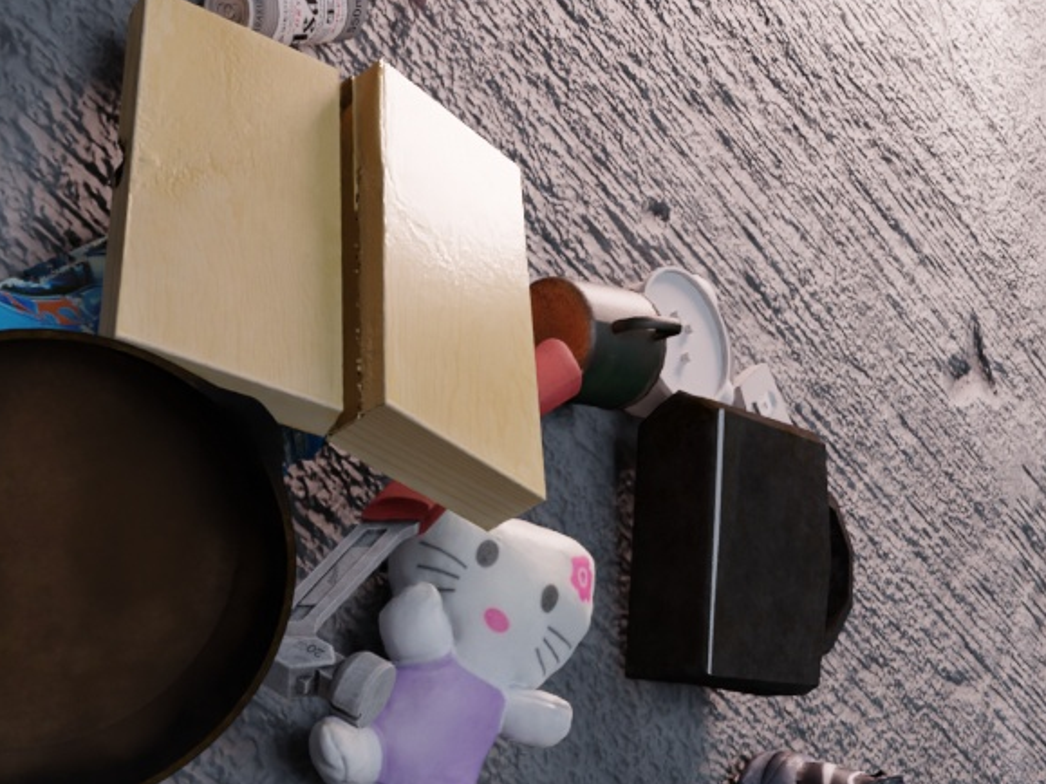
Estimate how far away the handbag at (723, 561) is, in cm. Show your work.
Edges: (740, 409), (740, 693)
True span parallel to the image plane ≈ 20.4 cm
Span in the image = 693 − 409 = 284 px
Focal length ≈ 1660 px
Distance from the camera = focal length × true span ÷ span in the image = 1660 × 20.4 ÷ 284 = 119.2 cm
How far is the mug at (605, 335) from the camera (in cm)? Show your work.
Edges: (533, 329), (681, 329)
True span parallel to the image plane ≈ 9.9 cm
Span in the image = 681 − 533 = 148 px
Distance from the camera = focal length × true span ÷ span in the image = 1660 × 9.9 ÷ 148 = 111.0 cm
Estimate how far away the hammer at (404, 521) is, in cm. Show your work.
Edges: (561, 339), (333, 710)
True span parallel to the image plane ≈ 24.4 cm
Span in the image = √((561 − 333)² + (710 − 339)²) = 435 px
Distance from the camera = focal length × true span ÷ span in the image = 1660 × 24.4 ÷ 435 = 93.1 cm
